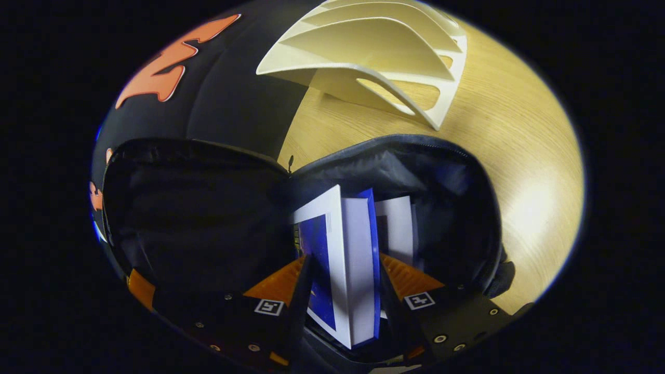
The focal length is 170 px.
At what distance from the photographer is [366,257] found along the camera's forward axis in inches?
4.22

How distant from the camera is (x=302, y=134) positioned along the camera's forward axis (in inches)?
19.33

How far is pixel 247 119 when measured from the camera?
441 millimetres

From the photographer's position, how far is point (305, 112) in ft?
1.56

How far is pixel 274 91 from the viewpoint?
42.6 centimetres

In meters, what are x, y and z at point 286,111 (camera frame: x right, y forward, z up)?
(-0.164, 0.503, 0.317)

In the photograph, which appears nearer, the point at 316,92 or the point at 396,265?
the point at 396,265

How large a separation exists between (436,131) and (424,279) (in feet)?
0.68

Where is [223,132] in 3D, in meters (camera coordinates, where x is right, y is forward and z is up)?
(-0.354, 0.416, 0.214)

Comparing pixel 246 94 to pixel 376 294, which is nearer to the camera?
pixel 376 294

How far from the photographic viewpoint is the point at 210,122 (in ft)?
1.20

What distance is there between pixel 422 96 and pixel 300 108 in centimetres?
45.1

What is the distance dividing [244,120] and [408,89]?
1.576 ft

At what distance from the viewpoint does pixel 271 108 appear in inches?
18.29

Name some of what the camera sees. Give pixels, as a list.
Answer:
- book [345, 259]

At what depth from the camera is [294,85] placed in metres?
0.45

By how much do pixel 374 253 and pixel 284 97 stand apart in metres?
0.57

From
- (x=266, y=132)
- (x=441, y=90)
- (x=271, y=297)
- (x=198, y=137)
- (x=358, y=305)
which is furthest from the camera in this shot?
(x=266, y=132)
